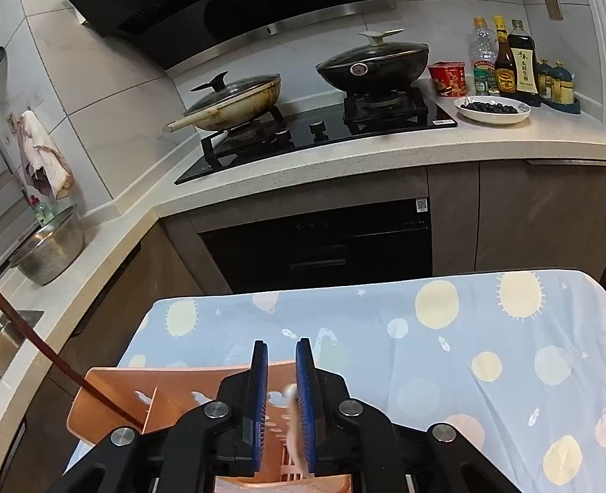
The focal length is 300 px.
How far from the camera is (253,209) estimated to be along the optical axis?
71.7 centimetres

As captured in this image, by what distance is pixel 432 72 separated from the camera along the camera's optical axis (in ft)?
2.65

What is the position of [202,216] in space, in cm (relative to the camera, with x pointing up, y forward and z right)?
(8.0, 75.1, -25.8)

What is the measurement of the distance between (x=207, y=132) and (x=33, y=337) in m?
1.23

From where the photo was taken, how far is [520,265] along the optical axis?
26.02 inches

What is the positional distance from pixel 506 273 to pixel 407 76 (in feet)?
1.93

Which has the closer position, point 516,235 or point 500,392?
point 500,392

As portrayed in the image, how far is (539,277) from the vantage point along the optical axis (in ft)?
0.94

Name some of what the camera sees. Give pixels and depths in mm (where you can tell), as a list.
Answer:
- chopstick [53, 356]
- caddy [161, 398]: 183 mm

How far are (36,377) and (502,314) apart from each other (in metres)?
0.73

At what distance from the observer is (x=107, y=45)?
705 mm

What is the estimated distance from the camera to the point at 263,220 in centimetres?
73.1

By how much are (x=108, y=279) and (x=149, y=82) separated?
80.1 centimetres

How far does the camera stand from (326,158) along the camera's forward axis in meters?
0.61

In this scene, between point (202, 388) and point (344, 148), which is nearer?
point (202, 388)

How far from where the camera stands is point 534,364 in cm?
22.5

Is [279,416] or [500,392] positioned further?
[500,392]

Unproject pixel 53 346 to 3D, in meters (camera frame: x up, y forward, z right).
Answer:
(-0.178, 0.408, -0.473)
